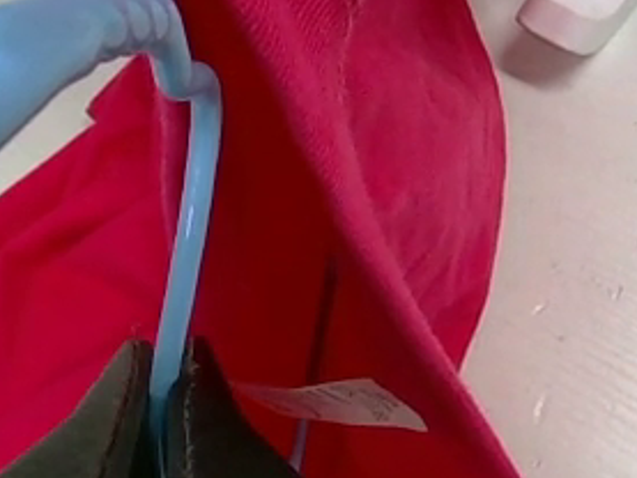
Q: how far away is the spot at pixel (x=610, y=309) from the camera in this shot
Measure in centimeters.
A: It's roughly 32.7 centimeters from the lens.
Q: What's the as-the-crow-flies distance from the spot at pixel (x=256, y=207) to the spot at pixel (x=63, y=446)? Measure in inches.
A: About 1.9 inches, straight-line.
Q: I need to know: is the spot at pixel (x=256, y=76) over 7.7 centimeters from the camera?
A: Yep
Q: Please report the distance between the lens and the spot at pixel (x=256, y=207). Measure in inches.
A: The depth is 5.2 inches.
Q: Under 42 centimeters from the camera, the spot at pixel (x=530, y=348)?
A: Yep
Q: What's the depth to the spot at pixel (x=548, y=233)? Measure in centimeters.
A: Close to 34.2 centimeters.
